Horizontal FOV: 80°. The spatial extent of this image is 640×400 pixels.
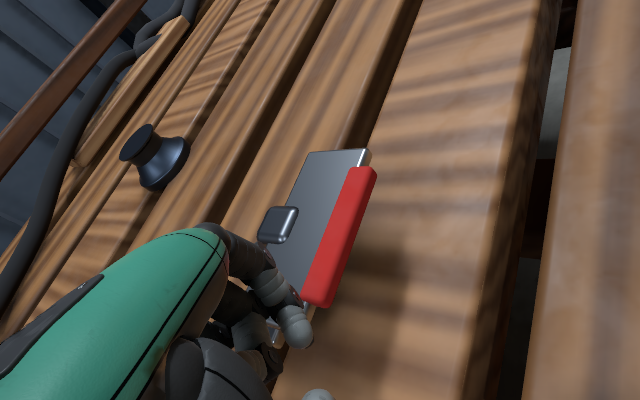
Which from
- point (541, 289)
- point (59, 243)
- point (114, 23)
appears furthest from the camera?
point (114, 23)

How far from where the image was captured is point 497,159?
297mm

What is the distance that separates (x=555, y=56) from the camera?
1.441 m

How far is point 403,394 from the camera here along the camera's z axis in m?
0.243

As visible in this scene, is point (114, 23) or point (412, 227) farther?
point (114, 23)

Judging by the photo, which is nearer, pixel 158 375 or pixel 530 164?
pixel 158 375

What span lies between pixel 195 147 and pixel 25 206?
141.3 cm

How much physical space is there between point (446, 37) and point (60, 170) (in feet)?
2.603

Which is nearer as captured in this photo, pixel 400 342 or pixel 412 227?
pixel 400 342

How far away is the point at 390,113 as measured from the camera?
39.5cm

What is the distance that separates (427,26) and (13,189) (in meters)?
1.767

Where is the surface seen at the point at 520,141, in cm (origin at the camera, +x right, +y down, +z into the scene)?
(16.8, -4.9, 32.1)

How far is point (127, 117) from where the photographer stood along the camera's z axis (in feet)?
3.111

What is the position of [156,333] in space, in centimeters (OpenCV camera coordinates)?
(-3.7, 3.0, 8.6)

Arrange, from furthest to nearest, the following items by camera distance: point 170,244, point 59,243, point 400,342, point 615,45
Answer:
1. point 59,243
2. point 615,45
3. point 400,342
4. point 170,244

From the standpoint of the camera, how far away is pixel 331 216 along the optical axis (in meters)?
0.255

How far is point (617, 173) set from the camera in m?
0.243

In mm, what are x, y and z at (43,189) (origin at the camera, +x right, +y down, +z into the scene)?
(-561, -21, 778)

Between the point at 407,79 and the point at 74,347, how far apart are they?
0.397 m

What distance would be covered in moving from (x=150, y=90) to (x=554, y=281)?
1.012 metres

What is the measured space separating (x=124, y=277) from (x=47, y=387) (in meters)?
0.034

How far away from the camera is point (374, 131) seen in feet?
1.294

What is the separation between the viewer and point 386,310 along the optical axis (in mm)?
280
